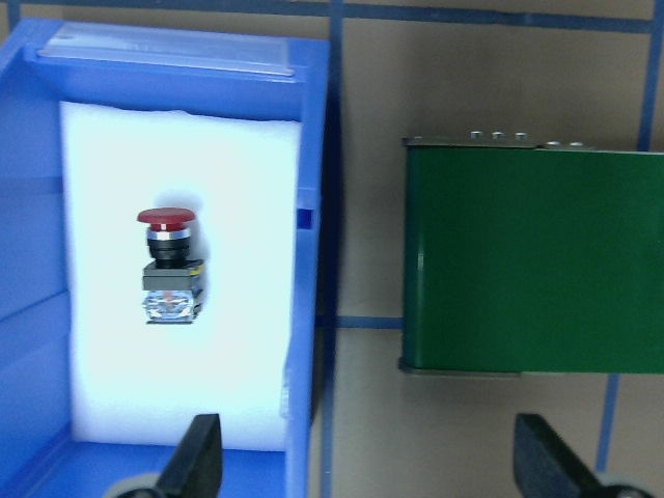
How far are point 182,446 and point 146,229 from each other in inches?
9.29

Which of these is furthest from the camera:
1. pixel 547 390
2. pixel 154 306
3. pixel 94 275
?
pixel 547 390

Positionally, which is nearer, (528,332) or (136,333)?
(528,332)

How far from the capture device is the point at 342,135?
0.374 m

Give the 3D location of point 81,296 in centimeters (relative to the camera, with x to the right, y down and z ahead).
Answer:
(-19.7, 3.6, 36.8)

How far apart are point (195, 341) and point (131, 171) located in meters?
0.135

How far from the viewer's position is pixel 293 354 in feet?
0.855

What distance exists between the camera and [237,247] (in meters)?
0.357

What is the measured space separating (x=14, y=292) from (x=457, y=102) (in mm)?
336

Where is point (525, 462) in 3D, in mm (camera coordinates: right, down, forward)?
(51, 58, 133)

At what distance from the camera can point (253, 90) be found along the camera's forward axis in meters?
0.314

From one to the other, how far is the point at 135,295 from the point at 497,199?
27.4 centimetres

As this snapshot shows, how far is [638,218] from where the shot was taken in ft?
1.095

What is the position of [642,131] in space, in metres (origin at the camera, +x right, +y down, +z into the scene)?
(0.235, -0.092, 0.375)

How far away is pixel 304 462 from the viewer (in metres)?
0.275

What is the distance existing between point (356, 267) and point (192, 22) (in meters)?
0.222

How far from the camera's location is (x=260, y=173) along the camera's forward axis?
13.73 inches

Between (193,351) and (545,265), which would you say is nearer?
(545,265)

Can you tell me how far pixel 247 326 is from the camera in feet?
1.205

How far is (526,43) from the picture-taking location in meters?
0.362

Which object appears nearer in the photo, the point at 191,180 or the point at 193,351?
the point at 191,180

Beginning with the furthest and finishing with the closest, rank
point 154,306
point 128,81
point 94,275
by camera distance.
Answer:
point 94,275 > point 154,306 > point 128,81

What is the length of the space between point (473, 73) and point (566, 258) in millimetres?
154
